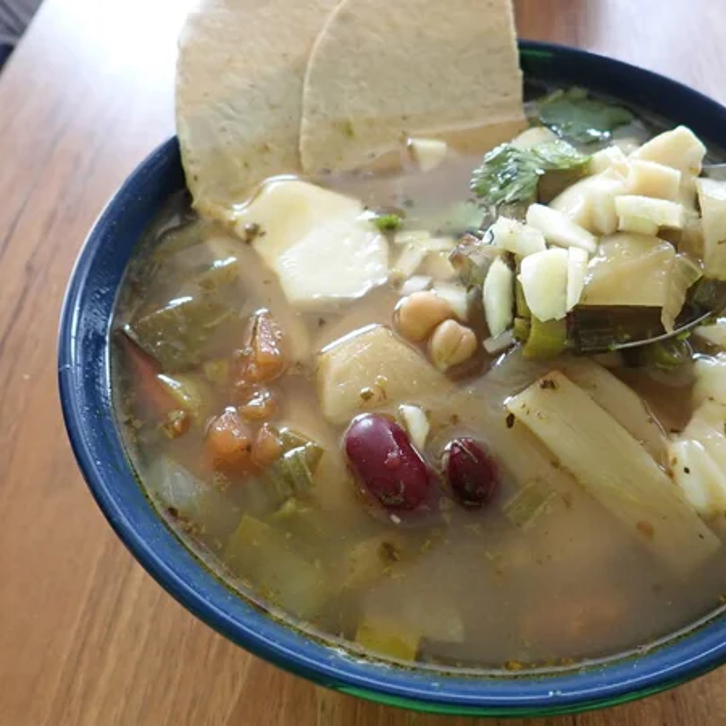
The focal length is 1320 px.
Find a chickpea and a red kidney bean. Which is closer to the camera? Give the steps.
Chickpea: at (421, 315), depth ~ 25.6 cm
Red kidney bean: at (388, 463), depth ~ 23.2 cm
Comparison: 23.2 < 25.6
Closer to the camera: red kidney bean
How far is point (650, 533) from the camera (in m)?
0.237
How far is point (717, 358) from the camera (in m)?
0.258
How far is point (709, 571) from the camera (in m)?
0.236
